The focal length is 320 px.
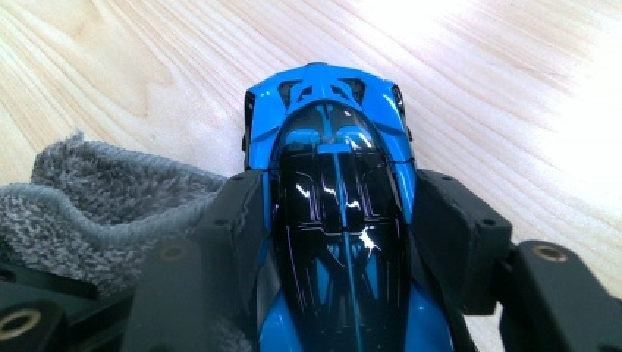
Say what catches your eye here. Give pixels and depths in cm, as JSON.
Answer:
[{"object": "glossy blue-and-black toy race car", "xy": [333, 182], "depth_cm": 8.7}]

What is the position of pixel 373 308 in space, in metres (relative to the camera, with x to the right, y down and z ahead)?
(0.015, 0.031, 0.074)

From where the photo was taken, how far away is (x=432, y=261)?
82 mm

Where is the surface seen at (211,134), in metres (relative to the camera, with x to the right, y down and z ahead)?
(-0.047, -0.020, 0.152)

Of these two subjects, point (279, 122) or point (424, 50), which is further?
point (424, 50)

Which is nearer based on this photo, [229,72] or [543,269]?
[543,269]

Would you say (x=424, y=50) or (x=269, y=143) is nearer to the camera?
(x=269, y=143)

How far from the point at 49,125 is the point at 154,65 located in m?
0.059

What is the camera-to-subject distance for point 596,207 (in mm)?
135

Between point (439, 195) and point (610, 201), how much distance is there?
0.114 meters

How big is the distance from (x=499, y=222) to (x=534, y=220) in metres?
0.087

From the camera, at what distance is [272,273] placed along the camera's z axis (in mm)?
83

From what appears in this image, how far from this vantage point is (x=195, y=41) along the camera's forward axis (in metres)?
0.183

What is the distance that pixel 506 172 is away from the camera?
143mm

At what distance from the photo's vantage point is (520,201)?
0.136m

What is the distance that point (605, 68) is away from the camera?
0.175 m

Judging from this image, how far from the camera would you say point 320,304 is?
76 mm

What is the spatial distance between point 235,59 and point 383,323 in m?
0.154
